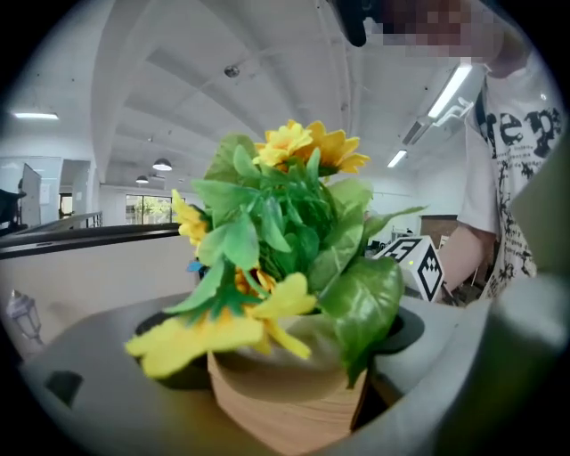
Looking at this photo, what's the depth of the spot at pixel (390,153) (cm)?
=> 334.0
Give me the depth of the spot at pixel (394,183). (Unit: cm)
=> 405.2
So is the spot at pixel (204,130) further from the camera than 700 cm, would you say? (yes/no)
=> no
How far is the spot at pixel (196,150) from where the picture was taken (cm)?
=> 379.0
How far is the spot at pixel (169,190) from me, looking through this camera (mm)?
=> 4498
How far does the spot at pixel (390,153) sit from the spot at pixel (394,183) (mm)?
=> 1234
